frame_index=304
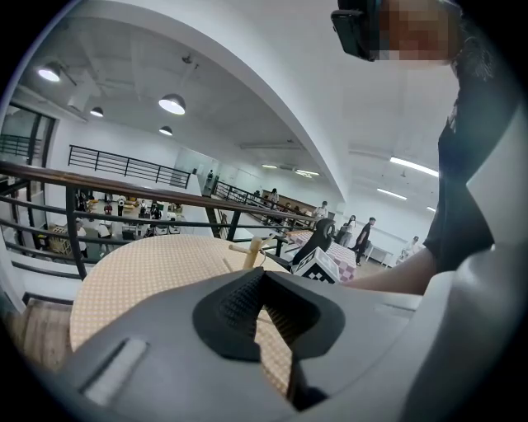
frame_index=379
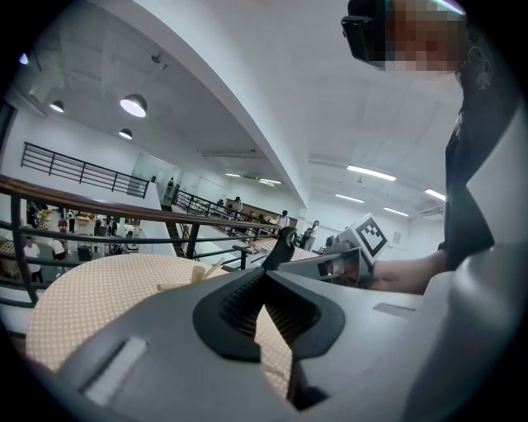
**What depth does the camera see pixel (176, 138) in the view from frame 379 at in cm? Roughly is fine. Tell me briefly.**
Around 472 centimeters.

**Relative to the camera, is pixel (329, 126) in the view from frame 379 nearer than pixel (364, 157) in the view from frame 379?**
Yes.

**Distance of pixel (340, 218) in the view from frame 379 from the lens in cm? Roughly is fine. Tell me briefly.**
576 centimeters or so.

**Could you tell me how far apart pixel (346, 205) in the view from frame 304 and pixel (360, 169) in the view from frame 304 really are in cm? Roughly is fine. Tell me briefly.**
About 187 centimeters apart.

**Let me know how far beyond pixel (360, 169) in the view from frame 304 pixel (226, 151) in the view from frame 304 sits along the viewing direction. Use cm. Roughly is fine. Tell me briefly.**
Pixel (226, 151) in the view from frame 304 sits 218 centimeters further back.

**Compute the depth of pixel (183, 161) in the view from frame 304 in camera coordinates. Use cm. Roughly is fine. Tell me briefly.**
Roughly 543 centimeters from the viewpoint.

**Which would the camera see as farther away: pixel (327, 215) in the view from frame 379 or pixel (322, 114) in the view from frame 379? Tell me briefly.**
It's pixel (327, 215) in the view from frame 379.

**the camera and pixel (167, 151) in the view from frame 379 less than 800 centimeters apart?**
Yes.

